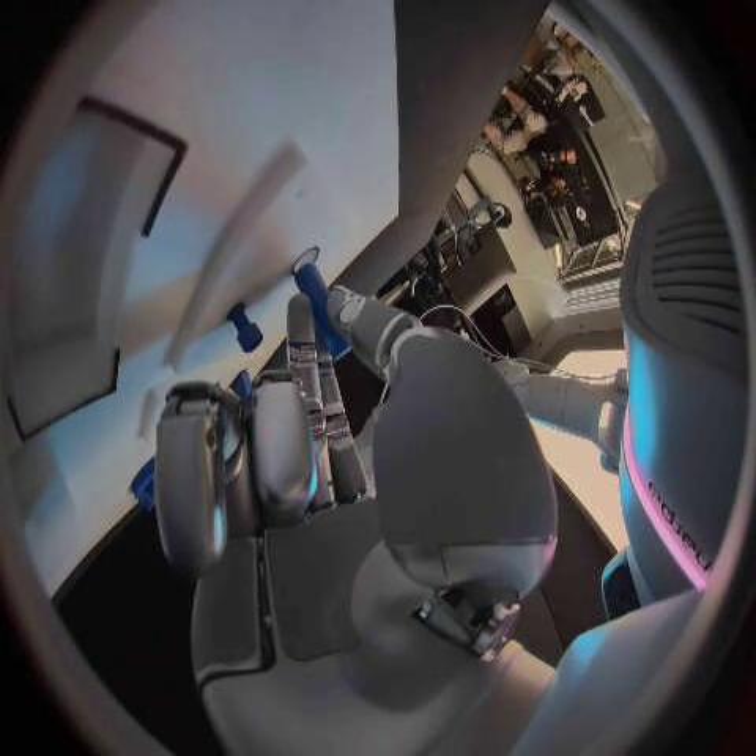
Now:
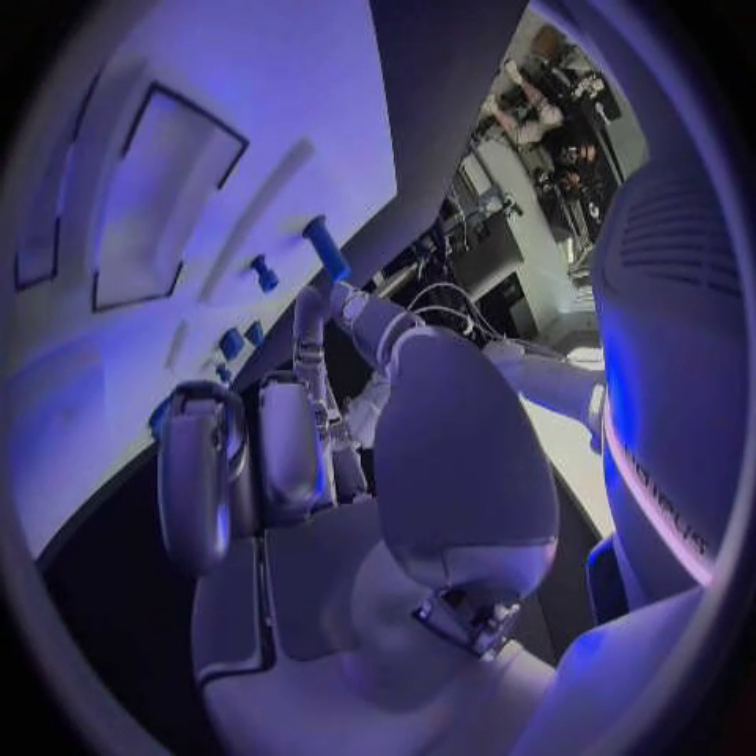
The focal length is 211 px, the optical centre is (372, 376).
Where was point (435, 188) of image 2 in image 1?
[435, 204]
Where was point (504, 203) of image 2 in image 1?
[494, 215]
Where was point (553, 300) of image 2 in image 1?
[545, 306]
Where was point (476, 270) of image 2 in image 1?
[468, 285]
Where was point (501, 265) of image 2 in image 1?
[493, 278]
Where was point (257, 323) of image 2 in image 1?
[243, 372]
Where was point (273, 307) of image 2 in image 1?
[261, 351]
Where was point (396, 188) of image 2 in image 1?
[397, 209]
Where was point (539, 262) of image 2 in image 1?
[529, 270]
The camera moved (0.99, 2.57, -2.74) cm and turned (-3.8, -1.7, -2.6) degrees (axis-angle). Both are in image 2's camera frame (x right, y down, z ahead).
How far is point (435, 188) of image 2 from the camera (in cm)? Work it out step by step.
In image 1: (435, 204)
Lens distortion: too large to triangulate
Depth by eye ≈ 27.7 cm
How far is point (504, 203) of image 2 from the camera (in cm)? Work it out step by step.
In image 1: (494, 215)
Lens distortion: too large to triangulate
Depth by eye ≈ 105.6 cm
